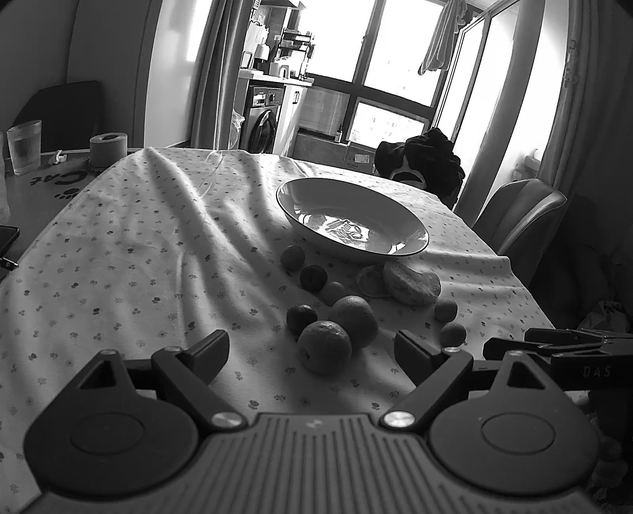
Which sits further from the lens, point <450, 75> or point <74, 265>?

point <450, 75>

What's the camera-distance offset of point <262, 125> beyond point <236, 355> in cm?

159

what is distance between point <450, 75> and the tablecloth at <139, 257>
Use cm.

287

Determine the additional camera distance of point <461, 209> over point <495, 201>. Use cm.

18

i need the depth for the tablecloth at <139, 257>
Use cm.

26

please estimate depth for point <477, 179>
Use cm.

125

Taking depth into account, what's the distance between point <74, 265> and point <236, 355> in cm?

19

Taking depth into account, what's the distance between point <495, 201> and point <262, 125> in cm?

149

